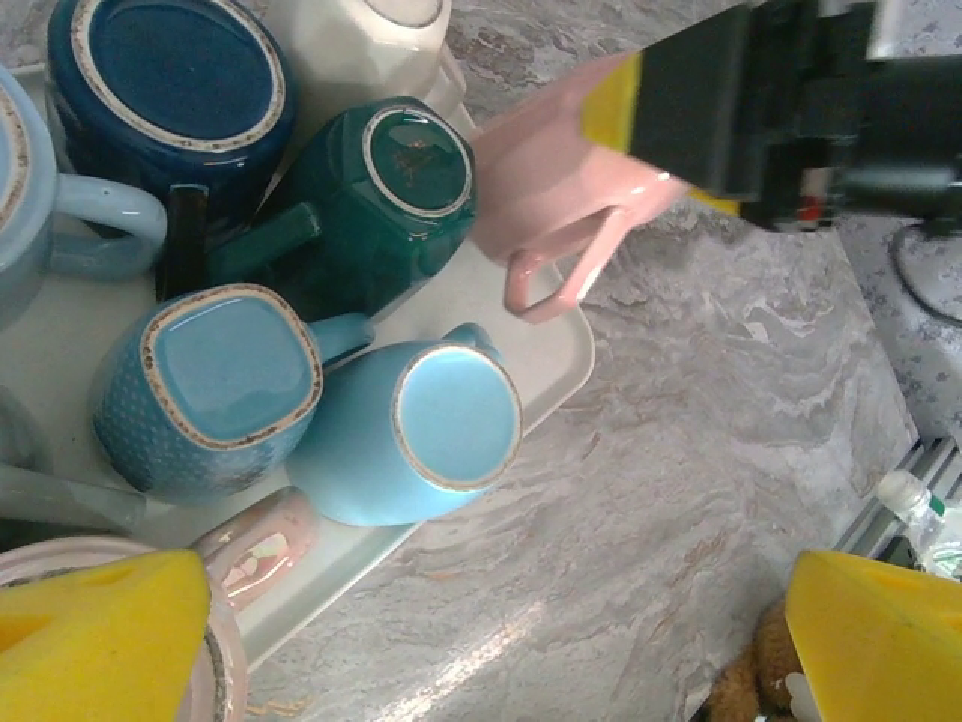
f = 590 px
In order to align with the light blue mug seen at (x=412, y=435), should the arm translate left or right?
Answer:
From what I can see, left.
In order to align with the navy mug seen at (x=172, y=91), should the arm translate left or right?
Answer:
From what I can see, left.
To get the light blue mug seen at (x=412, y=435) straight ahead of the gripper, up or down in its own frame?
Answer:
Move the gripper down.
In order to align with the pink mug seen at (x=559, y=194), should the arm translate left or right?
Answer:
From what I can see, right.
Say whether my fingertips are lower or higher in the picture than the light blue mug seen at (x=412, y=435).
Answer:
The fingertips are lower in the picture.
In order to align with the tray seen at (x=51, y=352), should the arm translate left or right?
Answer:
From what I can see, left.
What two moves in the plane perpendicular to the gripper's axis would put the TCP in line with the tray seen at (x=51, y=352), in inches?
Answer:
The gripper should go 7.3in to the left and 1.2in down.
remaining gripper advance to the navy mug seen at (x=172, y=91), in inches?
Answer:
Still 6.4in.
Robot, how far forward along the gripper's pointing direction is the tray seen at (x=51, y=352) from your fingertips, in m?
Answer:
I'd say 0.150m.
